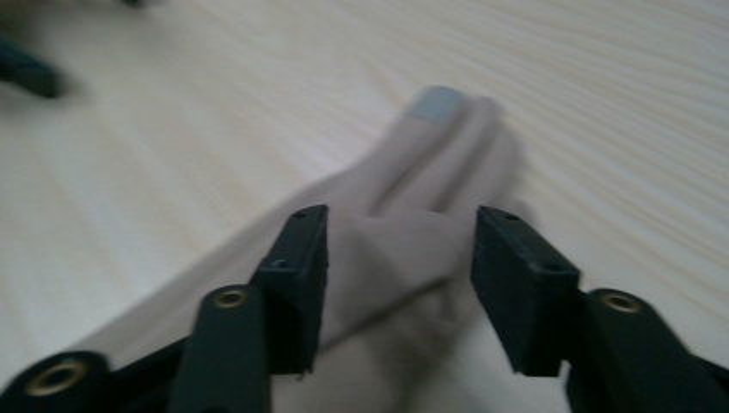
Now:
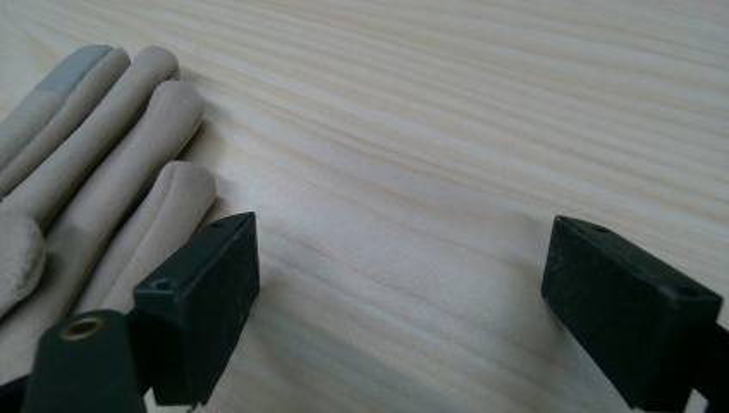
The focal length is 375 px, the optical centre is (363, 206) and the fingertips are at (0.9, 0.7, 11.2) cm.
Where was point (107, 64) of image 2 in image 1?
[458, 106]
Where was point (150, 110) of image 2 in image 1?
[491, 151]
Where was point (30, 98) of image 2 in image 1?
[406, 123]
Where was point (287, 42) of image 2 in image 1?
[578, 109]
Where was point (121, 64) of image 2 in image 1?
[464, 107]
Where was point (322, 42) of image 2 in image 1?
[608, 116]
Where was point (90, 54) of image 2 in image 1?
[445, 94]
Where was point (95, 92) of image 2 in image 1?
[448, 126]
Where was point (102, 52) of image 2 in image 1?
[452, 94]
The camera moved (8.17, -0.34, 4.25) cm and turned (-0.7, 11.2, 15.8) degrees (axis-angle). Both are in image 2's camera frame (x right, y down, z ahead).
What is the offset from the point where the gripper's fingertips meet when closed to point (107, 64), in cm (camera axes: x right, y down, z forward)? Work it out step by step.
In image 1: (458, 106)
Lens distortion: small
Without the rotation = (458, 106) rotated by (0.7, -11.2, -15.8) degrees = (353, 92)
Disparity in x = 353 - 107 = 246 px
Pixels from centre = 353 - 363 = -10 px
Depth = (focal length * move right - pixels from centre * move ahead) / disparity = (375 * 8.17 - (-10) * 4.25) / 246 = (3063.75 - (-42.5)) / 246 = 3106.25 / 246 = 12.6 cm
Right of the camera = (x - centre x) * depth / focal length = (107 - 363) * 12.6 / 375 = -8.6 cm
Down from the camera = (y - centre y) * depth / focal length = (64 - 206) * 12.6 / 375 = -4.8 cm
Offset = (right, down, depth) - fingertips = (-8.6, -4.8, 12.6) - (0.9, 0.7, 11.2) = (-9.5, -5.5, 1.4) cm
Between the fingers? no
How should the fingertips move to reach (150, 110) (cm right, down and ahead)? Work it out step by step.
In image 1: (491, 151)
Lens distortion: small
Without the rotation = (491, 151) rotated by (0.7, -11.2, -15.8) degrees = (395, 127)
Disparity in x = 395 - 150 = 245 px
Pixels from centre = 395 - 363 = 32 px
Depth = (focal length * move right - pixels from centre * move ahead) / disparity = (375 * 8.17 - 32 * 4.25) / 245 = (3063.75 - 136) / 245 = 2927.75 / 245 = 11.9 cm
Right of the camera = (x - centre x) * depth / focal length = (150 - 363) * 11.9 / 375 = -6.8 cm
Down from the camera = (y - centre y) * depth / focal length = (110 - 206) * 11.9 / 375 = -3.0 cm
Offset = (right, down, depth) - fingertips = (-6.8, -3.0, 11.9) - (0.9, 0.7, 11.2) = (-7.7, -3.7, 0.7) cm
Between the fingers? no
